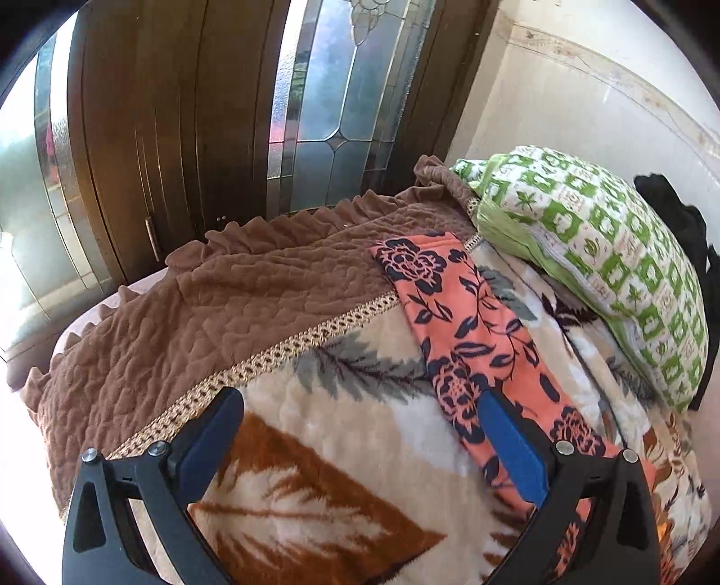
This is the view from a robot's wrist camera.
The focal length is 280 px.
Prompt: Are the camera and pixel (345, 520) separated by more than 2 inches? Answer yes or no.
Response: yes

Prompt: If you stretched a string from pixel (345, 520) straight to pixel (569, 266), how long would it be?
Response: 13.0 inches

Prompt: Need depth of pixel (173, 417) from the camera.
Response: 4.9 inches

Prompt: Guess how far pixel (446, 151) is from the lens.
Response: 31.2 inches

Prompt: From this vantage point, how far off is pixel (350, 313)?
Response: 8.4 inches

